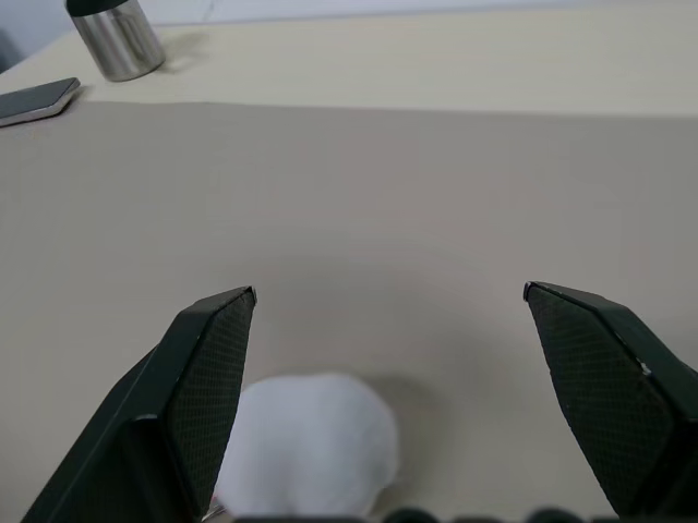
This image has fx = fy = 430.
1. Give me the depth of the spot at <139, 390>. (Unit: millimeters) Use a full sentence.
The distance between the lens and the spot at <139, 390> is 62 millimeters.
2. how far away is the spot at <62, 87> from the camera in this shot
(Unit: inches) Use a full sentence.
The spot at <62, 87> lies at roughly 18 inches from the camera.
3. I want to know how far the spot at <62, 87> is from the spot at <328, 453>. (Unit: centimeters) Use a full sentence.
The segment joining the spot at <62, 87> and the spot at <328, 453> has a length of 52 centimeters.
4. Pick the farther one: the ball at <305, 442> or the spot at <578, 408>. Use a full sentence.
Between the ball at <305, 442> and the spot at <578, 408>, the object deeper in the scene is the ball at <305, 442>.
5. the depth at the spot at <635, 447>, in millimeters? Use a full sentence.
Relative to the camera, the spot at <635, 447> sits at a depth of 66 millimeters.
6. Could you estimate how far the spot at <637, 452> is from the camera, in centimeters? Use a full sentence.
The camera is separated from the spot at <637, 452> by 7 centimeters.
